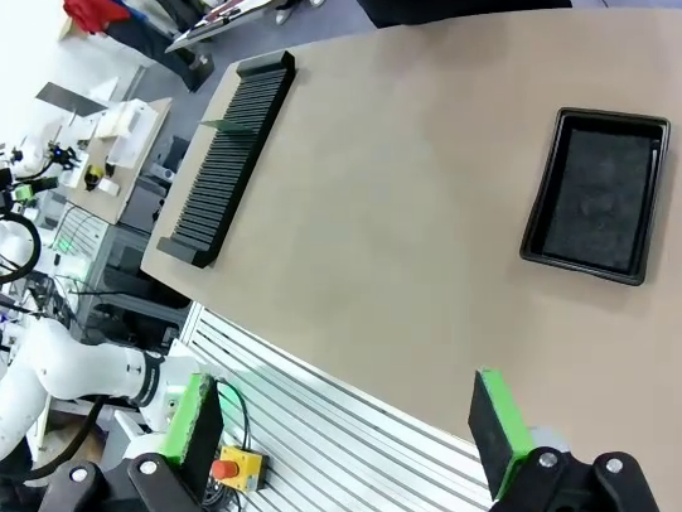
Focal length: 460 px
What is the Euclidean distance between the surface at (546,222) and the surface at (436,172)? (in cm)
Estimated: 18 cm.
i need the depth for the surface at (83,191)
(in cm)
The surface at (83,191) sits about 216 cm away.
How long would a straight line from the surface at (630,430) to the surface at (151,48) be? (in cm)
roughly 377 cm
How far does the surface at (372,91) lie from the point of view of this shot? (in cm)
Somewhere near 73 cm.
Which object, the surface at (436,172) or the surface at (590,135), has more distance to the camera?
The surface at (436,172) is the farther one.
